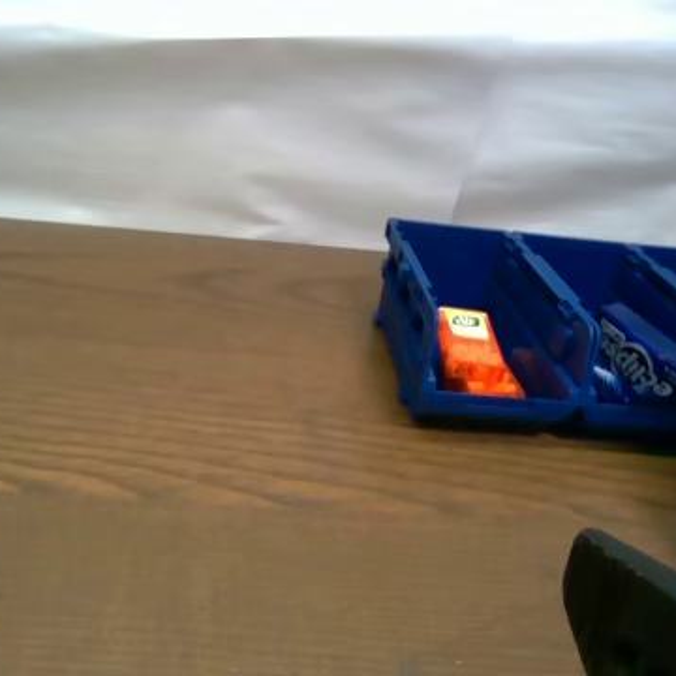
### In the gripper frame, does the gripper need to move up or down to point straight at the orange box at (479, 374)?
Move the gripper down.

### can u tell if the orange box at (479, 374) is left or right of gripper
For the orange box at (479, 374), it's right.

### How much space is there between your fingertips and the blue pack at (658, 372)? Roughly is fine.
Around 40 cm, I'd say.

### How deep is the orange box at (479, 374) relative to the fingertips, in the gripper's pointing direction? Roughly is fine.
28 cm along the approach axis.

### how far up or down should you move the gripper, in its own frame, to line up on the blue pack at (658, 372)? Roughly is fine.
The gripper should go 12 cm down.

